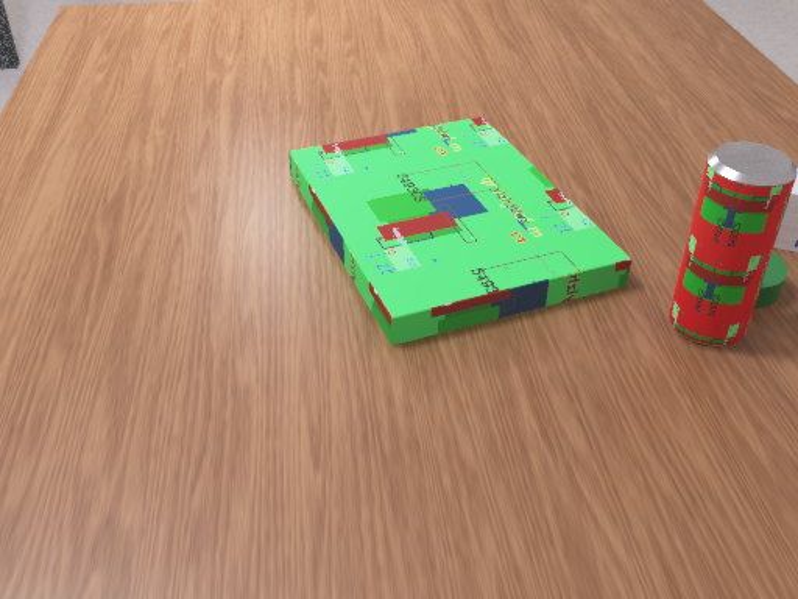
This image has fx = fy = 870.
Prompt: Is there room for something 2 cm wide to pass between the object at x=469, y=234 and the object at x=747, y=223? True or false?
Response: true

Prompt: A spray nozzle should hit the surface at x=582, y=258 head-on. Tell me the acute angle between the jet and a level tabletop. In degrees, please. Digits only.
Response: 90

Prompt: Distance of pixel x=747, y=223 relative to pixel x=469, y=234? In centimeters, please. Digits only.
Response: 21

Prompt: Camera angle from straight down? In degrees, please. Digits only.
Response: 52

